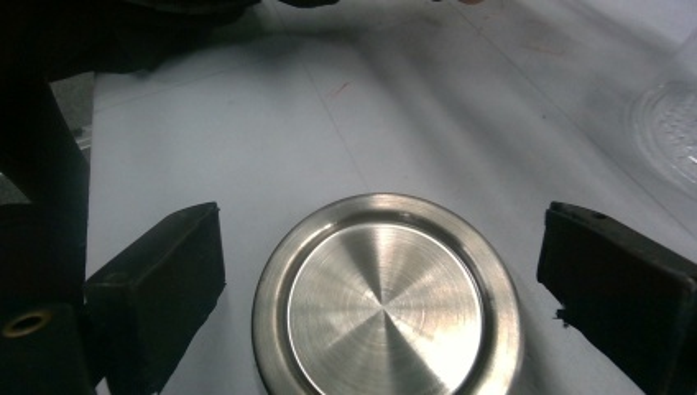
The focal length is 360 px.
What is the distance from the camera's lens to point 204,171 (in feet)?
0.491

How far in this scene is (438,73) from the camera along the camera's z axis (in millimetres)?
173

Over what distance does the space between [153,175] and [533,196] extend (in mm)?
152

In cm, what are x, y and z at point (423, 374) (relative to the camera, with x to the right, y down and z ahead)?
(1.9, 4.4, 8.8)

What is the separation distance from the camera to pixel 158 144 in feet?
0.523

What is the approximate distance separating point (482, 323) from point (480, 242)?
0.075 feet

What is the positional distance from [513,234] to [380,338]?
0.208ft

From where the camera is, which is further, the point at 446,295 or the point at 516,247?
the point at 516,247

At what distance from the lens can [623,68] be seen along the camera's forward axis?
0.166m

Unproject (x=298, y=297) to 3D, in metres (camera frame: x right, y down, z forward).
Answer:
(-0.014, 0.028, 0.101)

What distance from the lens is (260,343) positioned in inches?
3.72

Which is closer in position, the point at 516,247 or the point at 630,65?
the point at 516,247

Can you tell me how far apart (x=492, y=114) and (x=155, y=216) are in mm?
146

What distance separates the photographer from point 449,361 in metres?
0.089

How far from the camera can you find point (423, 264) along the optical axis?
103 millimetres

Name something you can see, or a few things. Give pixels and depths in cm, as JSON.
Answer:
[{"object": "lid", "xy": [387, 303], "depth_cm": 9.8}]

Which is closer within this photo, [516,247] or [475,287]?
[475,287]

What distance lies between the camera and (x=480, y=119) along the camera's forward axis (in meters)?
0.155
